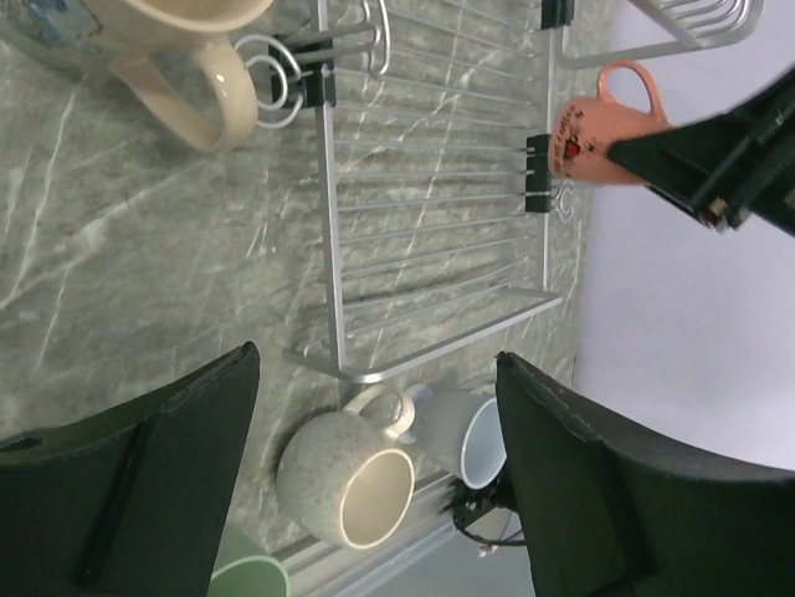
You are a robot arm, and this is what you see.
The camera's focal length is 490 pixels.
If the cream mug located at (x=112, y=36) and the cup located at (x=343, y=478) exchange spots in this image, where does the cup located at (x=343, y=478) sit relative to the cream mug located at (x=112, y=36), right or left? left
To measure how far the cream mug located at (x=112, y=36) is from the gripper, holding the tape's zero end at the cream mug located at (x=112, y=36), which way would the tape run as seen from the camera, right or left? right
